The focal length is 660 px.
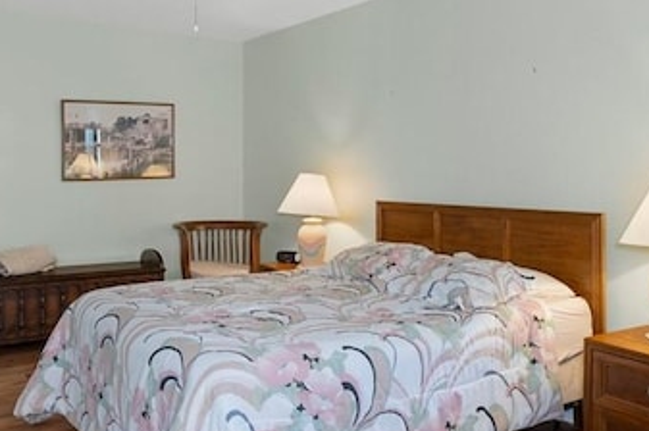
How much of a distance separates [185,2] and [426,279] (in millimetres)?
2709

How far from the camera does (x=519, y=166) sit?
3.66 meters

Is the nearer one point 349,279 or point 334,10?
point 349,279

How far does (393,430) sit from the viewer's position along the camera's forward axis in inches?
98.7

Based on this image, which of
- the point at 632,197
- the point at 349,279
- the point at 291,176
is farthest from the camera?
the point at 291,176

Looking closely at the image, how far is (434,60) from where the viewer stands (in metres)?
4.12

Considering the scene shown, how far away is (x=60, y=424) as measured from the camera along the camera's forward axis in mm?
3353

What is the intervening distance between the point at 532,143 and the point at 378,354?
1.69 metres

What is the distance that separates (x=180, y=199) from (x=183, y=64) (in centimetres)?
118

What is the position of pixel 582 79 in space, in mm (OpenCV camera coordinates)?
(1283, -682, 3342)

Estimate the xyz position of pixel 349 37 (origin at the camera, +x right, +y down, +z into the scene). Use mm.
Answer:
(177, -1299, 4769)

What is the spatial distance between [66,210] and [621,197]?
3983 mm

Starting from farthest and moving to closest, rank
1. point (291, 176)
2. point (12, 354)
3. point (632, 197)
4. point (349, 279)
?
1. point (291, 176)
2. point (12, 354)
3. point (349, 279)
4. point (632, 197)

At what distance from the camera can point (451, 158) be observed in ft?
13.2

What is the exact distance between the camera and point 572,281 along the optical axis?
11.0 ft

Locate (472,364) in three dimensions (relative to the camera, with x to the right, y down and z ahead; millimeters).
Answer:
(601, 606, 2752)

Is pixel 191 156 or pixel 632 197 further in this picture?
pixel 191 156

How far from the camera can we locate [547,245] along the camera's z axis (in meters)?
3.46

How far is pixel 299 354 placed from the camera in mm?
2357

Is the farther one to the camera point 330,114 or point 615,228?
point 330,114

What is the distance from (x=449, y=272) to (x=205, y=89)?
339cm

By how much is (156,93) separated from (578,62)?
3.48 metres

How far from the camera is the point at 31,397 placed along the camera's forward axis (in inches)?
127
